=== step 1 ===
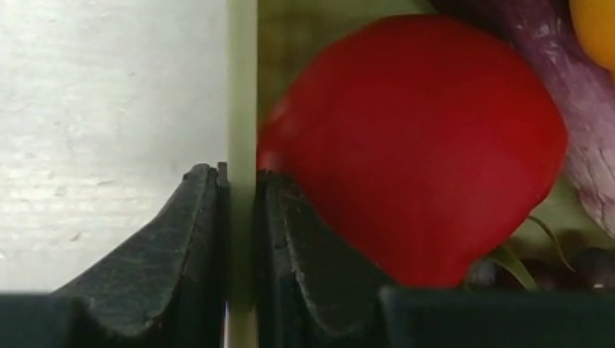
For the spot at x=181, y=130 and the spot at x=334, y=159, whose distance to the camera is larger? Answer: the spot at x=181, y=130
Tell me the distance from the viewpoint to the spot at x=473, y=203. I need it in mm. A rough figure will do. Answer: about 151 mm
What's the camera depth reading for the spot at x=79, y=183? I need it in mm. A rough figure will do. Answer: about 210 mm
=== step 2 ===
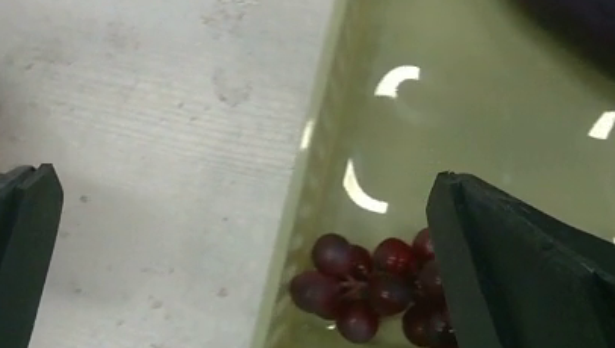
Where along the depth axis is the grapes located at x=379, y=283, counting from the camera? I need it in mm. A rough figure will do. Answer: about 319 mm
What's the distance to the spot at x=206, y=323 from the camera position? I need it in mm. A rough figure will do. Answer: about 360 mm
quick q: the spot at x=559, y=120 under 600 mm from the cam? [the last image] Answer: yes
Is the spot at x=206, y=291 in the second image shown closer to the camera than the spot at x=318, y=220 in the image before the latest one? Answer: no
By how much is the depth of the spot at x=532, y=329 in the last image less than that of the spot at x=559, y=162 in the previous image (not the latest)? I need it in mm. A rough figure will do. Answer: 66 mm
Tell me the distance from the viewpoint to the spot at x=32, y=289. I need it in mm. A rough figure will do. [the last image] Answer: about 130 mm
